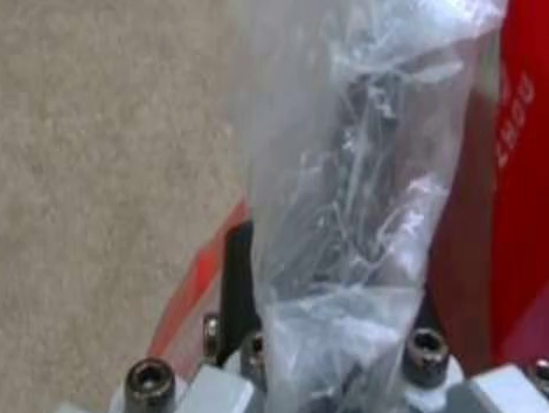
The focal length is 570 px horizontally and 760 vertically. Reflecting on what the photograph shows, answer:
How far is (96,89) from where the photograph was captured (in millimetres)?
526

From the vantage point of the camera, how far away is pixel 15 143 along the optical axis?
0.477m

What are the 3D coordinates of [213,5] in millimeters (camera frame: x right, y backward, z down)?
(-68, -623, -164)

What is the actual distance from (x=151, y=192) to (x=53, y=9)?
0.165 m

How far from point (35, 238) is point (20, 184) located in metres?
0.038

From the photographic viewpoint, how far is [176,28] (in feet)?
1.938

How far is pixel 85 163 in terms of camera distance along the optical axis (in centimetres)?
49.8

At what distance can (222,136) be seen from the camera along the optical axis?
56.7 cm

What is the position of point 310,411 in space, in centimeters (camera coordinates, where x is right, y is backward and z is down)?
(0.6, -9.2, 2.5)

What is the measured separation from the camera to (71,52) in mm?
529

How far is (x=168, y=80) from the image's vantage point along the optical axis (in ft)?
1.854

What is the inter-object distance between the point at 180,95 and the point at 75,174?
12.5 centimetres

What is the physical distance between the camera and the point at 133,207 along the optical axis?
0.503 metres

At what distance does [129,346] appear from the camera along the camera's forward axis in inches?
18.10

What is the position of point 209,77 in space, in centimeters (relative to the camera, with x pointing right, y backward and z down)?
(-6.7, -58.7, -9.9)
